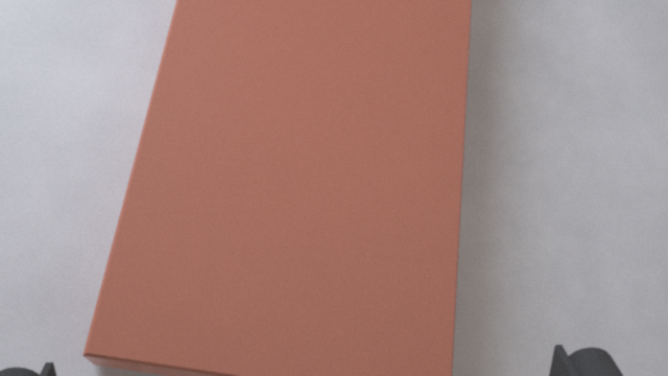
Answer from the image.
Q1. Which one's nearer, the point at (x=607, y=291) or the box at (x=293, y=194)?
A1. box at (x=293, y=194)

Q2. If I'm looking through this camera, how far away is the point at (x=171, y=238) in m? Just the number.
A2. 0.178

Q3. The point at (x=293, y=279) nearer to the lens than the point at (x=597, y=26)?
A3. Yep

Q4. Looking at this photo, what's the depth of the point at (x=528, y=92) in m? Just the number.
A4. 0.262

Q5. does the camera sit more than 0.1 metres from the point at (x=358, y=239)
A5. Yep

